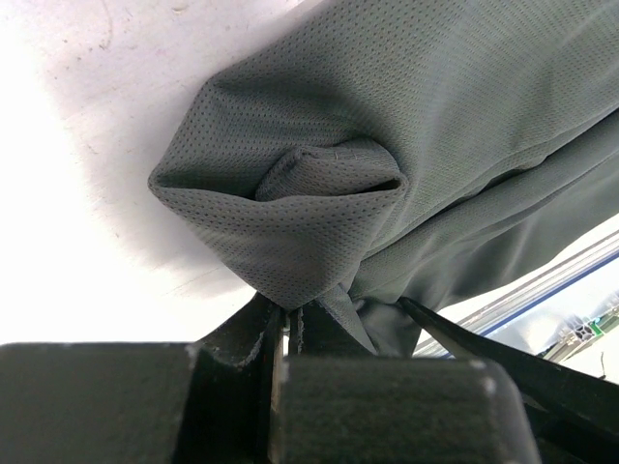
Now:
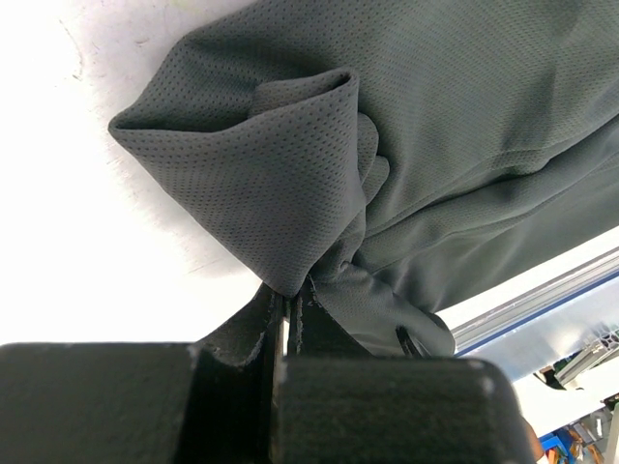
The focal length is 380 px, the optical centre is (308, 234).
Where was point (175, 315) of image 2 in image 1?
[184, 327]
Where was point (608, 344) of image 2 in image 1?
[582, 336]
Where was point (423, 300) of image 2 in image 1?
[428, 302]
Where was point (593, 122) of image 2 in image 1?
[604, 115]
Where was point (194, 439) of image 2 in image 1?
on the gripper
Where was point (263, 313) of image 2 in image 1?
on the gripper
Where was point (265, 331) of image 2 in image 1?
on the gripper
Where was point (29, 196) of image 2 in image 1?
[37, 199]
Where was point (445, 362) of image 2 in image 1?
on the gripper
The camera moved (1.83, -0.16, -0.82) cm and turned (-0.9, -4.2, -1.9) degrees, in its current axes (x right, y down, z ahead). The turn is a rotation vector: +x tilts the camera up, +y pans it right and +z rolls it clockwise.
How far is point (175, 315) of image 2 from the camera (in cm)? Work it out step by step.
Same point in image 1: (184, 327)
Lens distortion: small
Corrected for the turn = (184, 327) rotated by (0.9, 4.2, 1.9) degrees = (212, 315)
Disparity in x = 212 − 175 = 37 px
Pixels from centre = 212 − 308 = -96 px
Depth = (focal length × move right − pixels from centre × move ahead) / disparity = (380 × 1.83 − (-96) × (-0.82)) / 37 = (695.4 − 78.72) / 37 = 616.68 / 37 = 16.7 cm
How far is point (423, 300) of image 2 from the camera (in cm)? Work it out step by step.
Same point in image 1: (428, 302)
Lens distortion: small
Corrected for the turn = (428, 302) rotated by (0.9, 4.2, 1.9) degrees = (457, 302)
Disparity in x = 457 − 423 = 34 px
Pixels from centre = 457 − 308 = 149 px
Depth = (focal length × move right − pixels from centre × move ahead) / disparity = (380 × 1.83 − 149 × (-0.82)) / 34 = (695.4 − (-122.18)) / 34 = 817.58 / 34 = 24.0 cm
